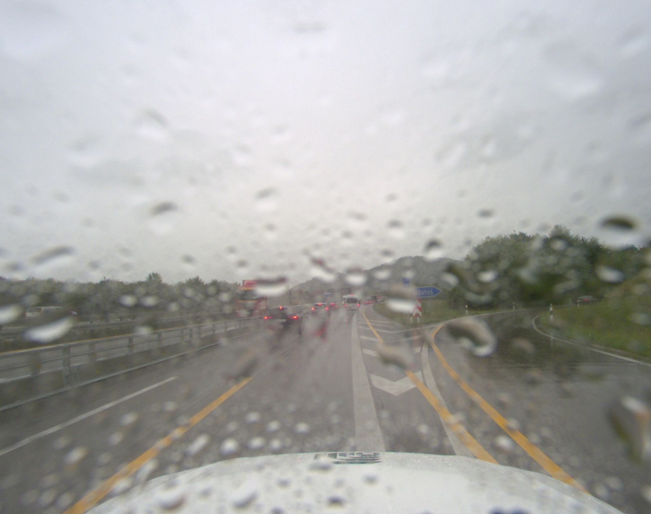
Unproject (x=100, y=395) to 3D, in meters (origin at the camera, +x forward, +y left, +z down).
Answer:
(8.32, 4.62, 2.84)

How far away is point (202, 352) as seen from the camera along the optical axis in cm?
1419

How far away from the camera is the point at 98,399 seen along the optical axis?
8180mm

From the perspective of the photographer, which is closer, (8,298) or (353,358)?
(353,358)

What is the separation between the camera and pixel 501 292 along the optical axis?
57.3m

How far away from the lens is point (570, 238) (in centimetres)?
7444

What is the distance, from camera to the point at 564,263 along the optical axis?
69829 millimetres

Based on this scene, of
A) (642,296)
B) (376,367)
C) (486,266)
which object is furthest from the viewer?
(486,266)

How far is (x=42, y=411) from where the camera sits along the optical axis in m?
6.76

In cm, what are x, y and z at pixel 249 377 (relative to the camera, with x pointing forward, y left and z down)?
(822, 155, 245)

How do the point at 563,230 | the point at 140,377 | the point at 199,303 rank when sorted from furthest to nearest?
the point at 563,230 > the point at 199,303 > the point at 140,377

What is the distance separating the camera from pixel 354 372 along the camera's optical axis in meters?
8.56

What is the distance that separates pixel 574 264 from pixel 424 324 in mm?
60650

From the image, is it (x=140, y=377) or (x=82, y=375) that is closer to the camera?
(x=82, y=375)

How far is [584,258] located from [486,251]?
82.9 ft

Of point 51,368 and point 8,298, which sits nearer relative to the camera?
point 51,368

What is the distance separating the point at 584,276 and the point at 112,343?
83204 mm

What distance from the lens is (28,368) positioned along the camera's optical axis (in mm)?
6766

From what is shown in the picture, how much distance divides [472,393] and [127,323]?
26.5ft

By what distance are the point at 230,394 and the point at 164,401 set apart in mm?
4128

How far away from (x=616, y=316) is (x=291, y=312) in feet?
59.9

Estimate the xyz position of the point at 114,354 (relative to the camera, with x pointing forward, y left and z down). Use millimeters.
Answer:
(8903, 4588, 2125)

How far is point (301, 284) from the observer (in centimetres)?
1811
